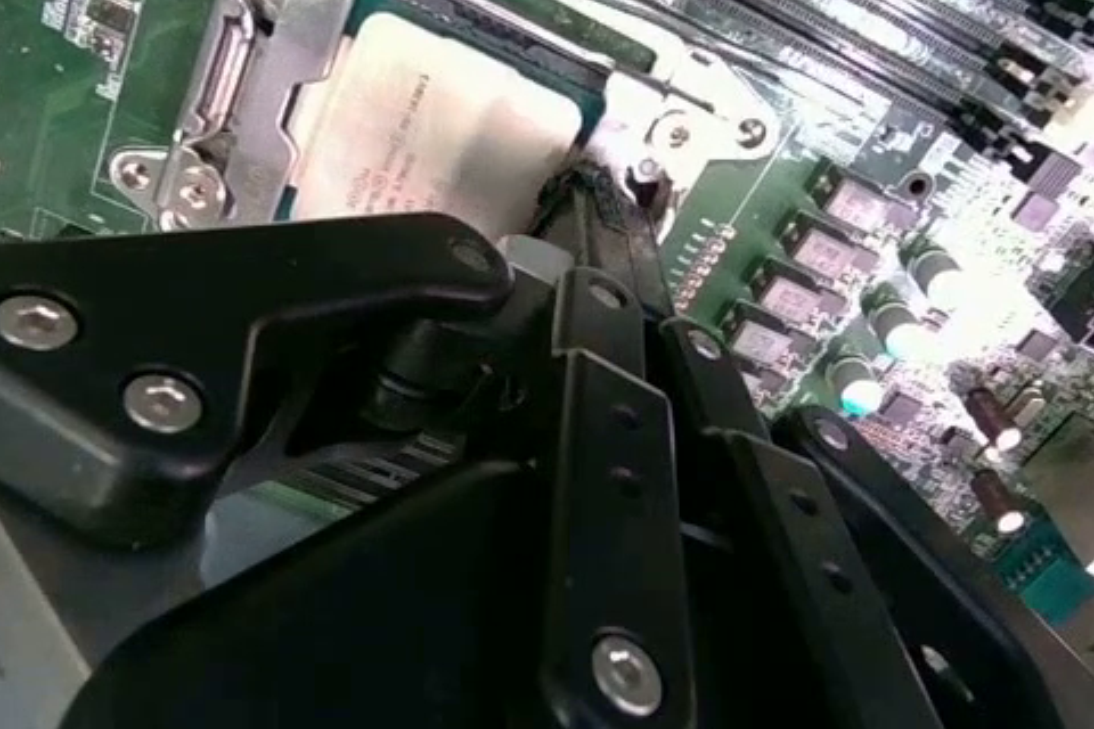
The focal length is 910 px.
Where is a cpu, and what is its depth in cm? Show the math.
Location: (422, 128)
Opposite edges: (303, 99), (535, 196)
Size in pixels = √((535 − 303)² + (196 − 99)²) = 251 px
Real size ≈ 4.2 cm
Distance from the camera = focal length × real size ÷ size in pixels = 910 × 4.2 ÷ 251 = 15.2 cm
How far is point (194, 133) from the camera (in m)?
0.154
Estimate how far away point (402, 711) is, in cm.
6.3
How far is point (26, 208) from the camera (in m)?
0.169
